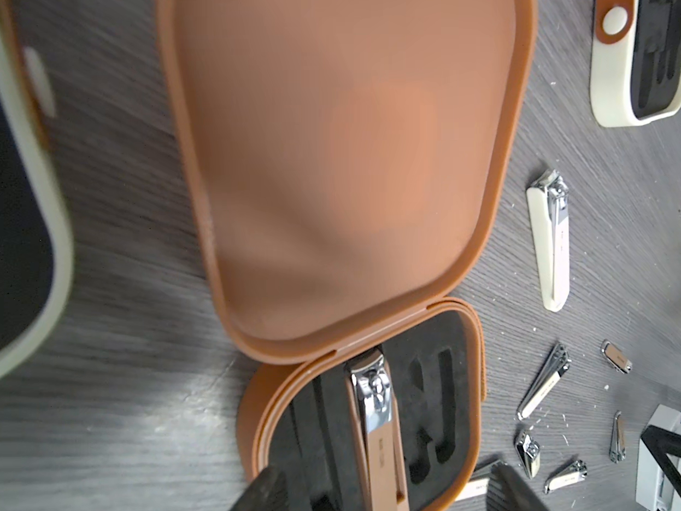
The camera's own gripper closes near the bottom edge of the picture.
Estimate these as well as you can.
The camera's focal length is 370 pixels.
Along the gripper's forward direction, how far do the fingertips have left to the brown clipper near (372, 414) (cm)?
Around 3.8 cm forward.
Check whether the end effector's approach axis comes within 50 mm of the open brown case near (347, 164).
no
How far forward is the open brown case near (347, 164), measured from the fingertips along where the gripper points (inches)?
Still 1.4 in.
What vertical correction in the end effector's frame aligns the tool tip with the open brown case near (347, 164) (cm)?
Move 7.0 cm up.
